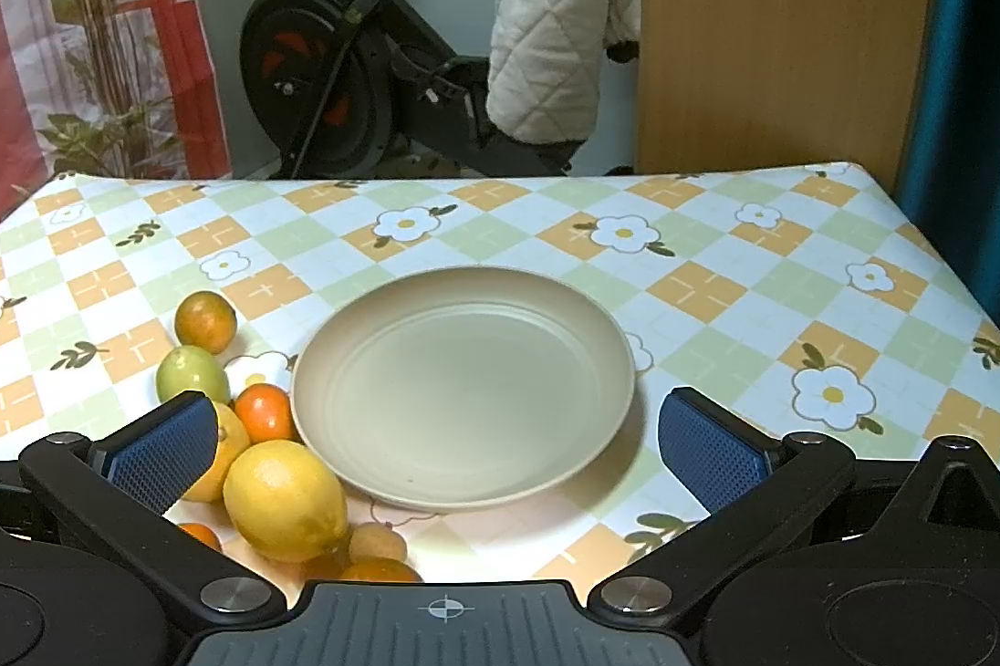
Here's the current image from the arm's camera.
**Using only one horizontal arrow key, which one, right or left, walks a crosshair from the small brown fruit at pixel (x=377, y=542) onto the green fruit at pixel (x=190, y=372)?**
left

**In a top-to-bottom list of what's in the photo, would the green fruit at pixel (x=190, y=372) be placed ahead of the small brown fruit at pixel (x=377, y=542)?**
yes

